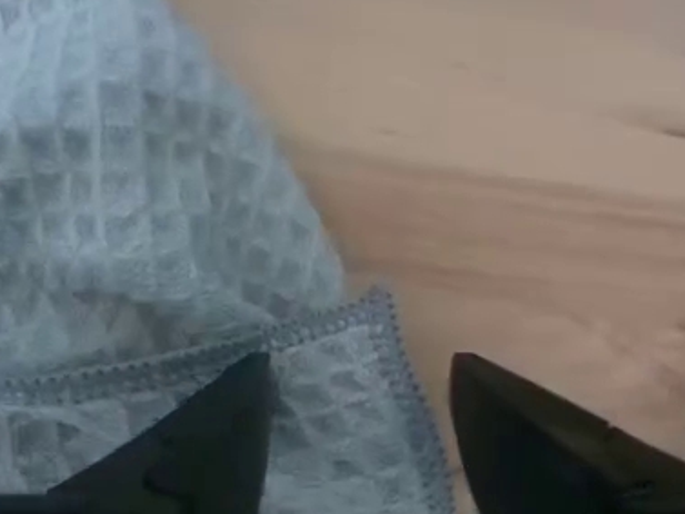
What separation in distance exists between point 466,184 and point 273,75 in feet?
0.159

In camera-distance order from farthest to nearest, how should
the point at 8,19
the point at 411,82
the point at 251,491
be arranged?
1. the point at 411,82
2. the point at 8,19
3. the point at 251,491

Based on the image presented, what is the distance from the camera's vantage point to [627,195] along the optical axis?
0.458ft

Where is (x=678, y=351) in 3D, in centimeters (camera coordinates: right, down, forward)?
(7.8, 2.2, 14.2)

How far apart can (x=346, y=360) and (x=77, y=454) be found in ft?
0.171

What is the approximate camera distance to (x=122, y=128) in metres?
0.106

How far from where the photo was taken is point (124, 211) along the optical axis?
0.107m

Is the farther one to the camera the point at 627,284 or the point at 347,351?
the point at 627,284

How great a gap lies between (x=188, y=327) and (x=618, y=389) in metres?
0.099

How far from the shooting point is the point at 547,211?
137mm

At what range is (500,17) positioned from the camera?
0.135m

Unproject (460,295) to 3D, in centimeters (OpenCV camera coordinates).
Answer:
(2.6, 0.9, 13.4)

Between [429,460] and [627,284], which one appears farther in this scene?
[627,284]

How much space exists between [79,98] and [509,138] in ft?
0.297

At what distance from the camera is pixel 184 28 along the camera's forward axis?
0.110m

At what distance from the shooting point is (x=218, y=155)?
0.363 ft

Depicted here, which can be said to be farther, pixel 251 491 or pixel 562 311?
pixel 562 311

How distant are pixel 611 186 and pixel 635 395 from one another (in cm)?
4.9

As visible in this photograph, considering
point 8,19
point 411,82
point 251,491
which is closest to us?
point 251,491

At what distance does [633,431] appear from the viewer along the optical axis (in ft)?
0.461

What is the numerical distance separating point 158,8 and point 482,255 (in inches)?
3.31

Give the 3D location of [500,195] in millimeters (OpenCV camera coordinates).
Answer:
(35, -14, 135)

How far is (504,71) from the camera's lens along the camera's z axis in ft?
0.443
